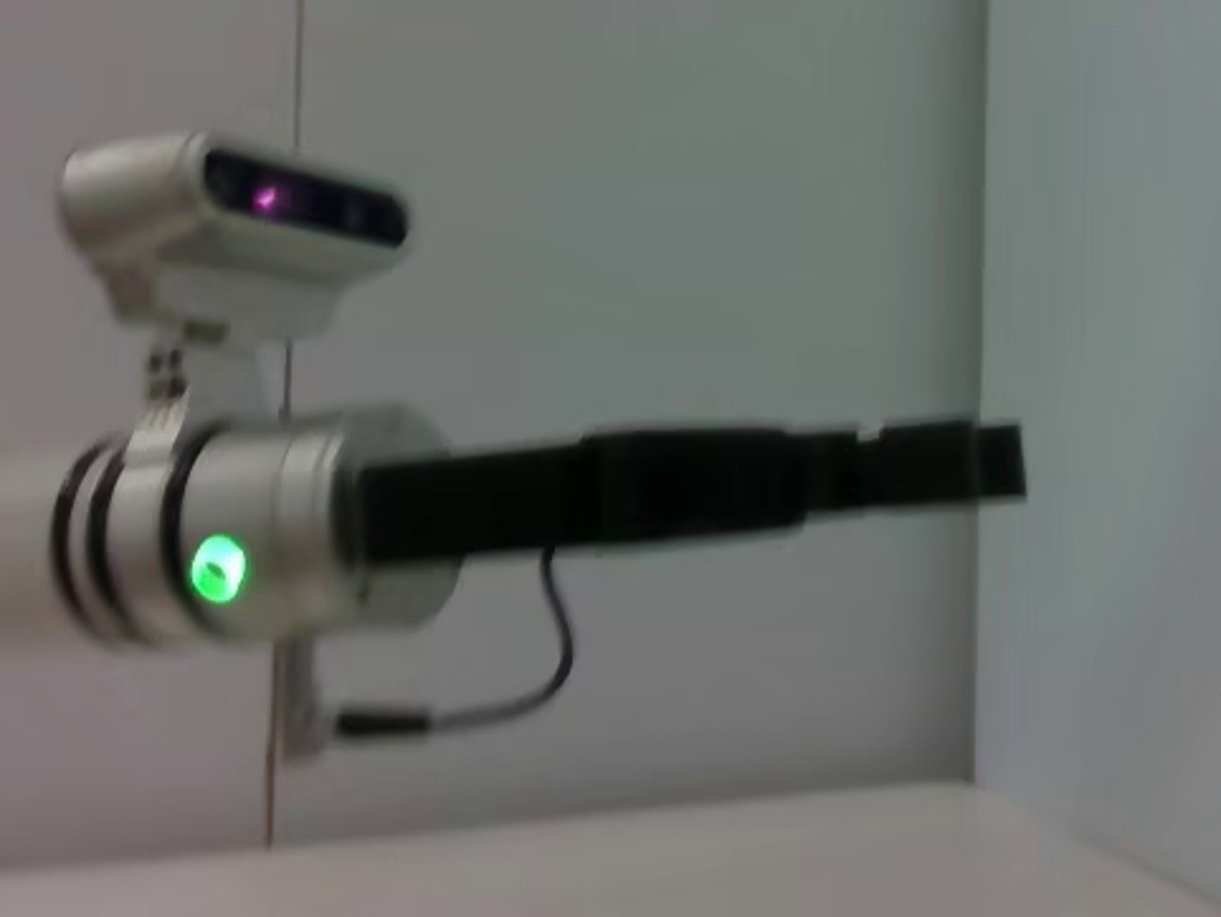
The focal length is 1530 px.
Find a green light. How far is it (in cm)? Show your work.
Position in the image: (219, 571)
Edges: (203, 597), (236, 539)
Apparent size = √((236 - 203)² + (597 - 539)²) = 67 px
Physical size ≈ 1.5 cm
Distance from the camera = focal length · physical size / apparent size = 1530 · 1.5 / 67 = 34.3 cm
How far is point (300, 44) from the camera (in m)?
0.64
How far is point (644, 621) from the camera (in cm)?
72.2
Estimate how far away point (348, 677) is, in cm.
66.3
